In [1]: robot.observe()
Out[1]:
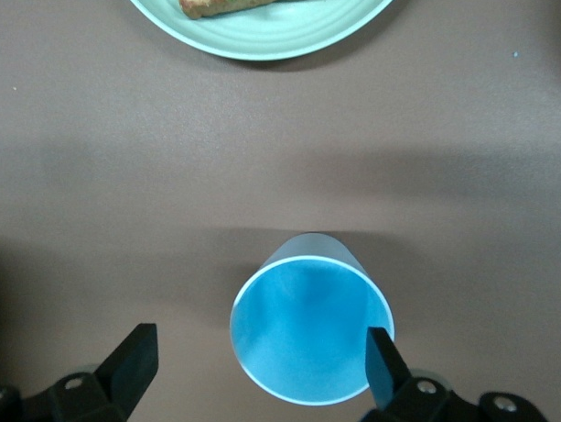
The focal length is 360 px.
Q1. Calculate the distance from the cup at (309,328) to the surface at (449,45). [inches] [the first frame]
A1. 7.6 inches

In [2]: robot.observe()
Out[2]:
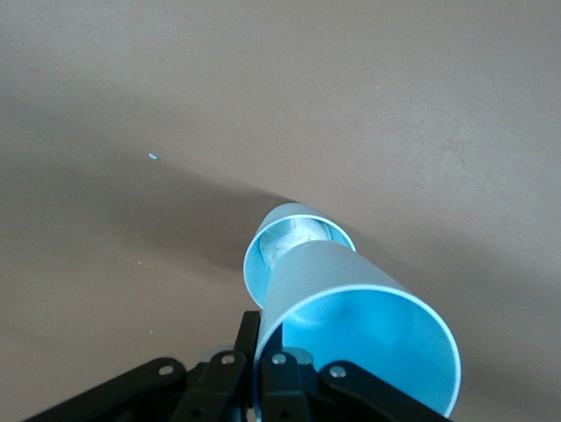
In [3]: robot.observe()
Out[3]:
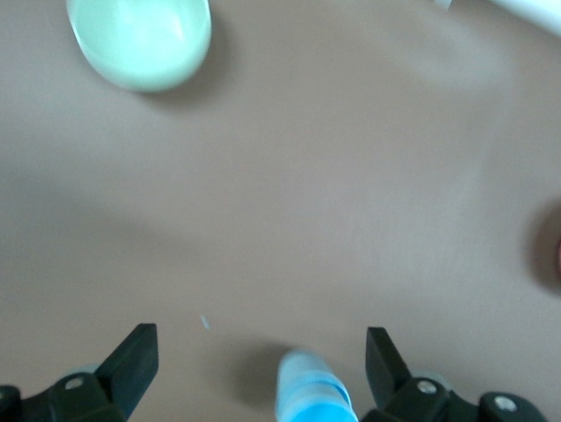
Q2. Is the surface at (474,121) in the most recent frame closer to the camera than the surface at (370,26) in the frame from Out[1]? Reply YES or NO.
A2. NO

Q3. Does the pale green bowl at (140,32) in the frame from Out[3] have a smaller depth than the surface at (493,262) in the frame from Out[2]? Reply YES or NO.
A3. NO

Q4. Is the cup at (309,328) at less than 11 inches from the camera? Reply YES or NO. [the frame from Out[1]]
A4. YES

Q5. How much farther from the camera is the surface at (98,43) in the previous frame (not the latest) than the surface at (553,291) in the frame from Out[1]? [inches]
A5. 1.6 inches

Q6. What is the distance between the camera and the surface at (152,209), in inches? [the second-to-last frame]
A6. 11.9 inches

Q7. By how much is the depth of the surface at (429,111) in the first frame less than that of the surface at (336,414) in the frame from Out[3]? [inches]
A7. 3.9 inches

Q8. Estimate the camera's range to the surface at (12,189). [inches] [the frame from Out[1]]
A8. 10.2 inches

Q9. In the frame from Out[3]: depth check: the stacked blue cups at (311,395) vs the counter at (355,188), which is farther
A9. The counter

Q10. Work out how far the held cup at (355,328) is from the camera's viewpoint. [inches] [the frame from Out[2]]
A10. 7.5 inches

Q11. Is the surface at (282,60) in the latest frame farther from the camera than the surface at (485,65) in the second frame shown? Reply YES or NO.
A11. YES

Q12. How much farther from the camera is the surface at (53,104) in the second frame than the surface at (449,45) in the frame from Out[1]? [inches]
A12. 2.8 inches

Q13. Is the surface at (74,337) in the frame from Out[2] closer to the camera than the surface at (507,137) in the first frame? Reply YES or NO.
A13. NO

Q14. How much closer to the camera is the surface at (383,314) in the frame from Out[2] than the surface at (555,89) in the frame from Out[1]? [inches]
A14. 1.1 inches

